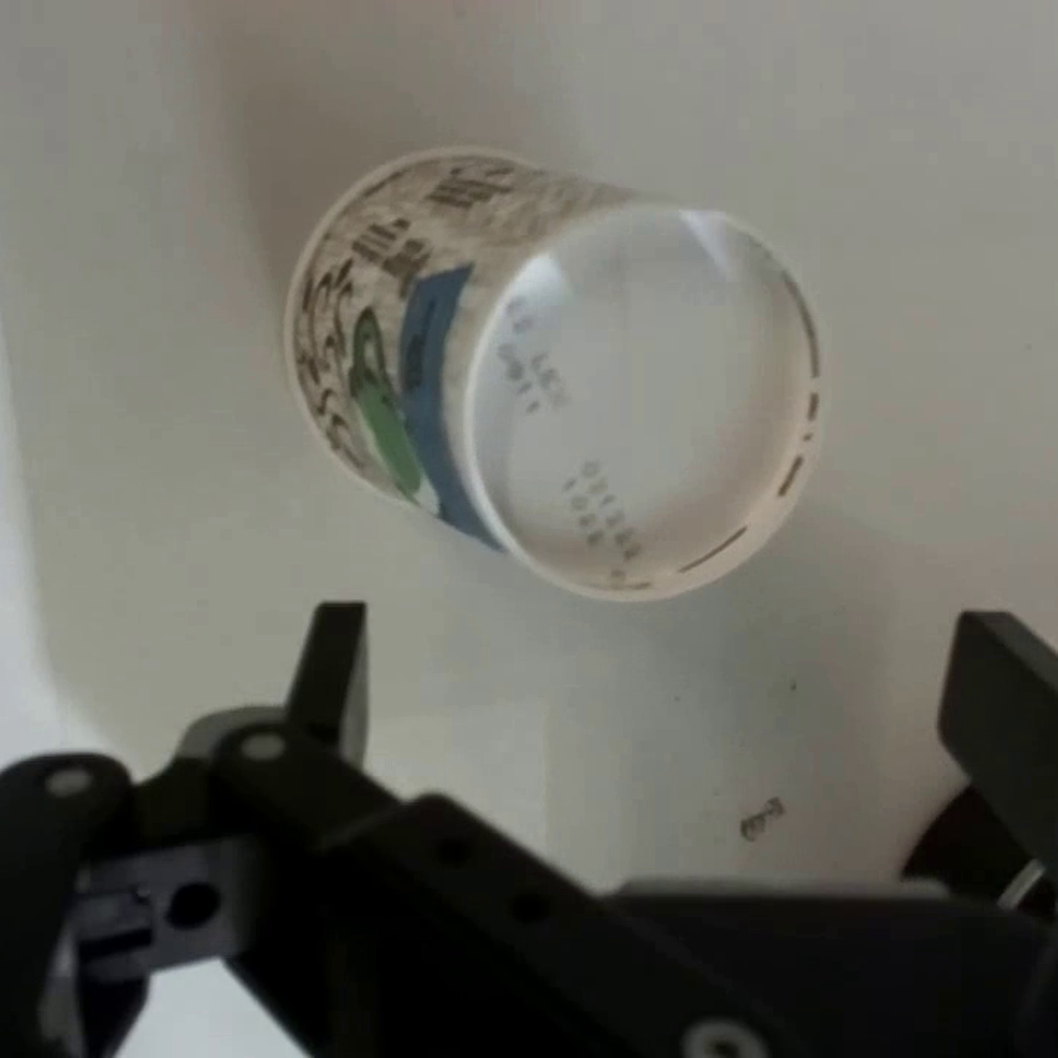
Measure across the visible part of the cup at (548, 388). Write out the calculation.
Actual span ≈ 5.4 cm
Opposite edges: (506, 553), (602, 183)
Span in the image = √((602 - 506)² + (553 - 183)²) = 382 px
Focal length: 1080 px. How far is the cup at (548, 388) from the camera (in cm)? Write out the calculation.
Distance = focal length × actual span / span in the image = 1080 × 5.4 / 382 = 15.3 cm
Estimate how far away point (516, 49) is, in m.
0.256
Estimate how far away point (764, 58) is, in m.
0.271
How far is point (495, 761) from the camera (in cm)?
30.2
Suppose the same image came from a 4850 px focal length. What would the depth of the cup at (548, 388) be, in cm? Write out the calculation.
Distance = focal length × actual span / span in the image = 4850 × 5.4 / 382 = 68.6 cm
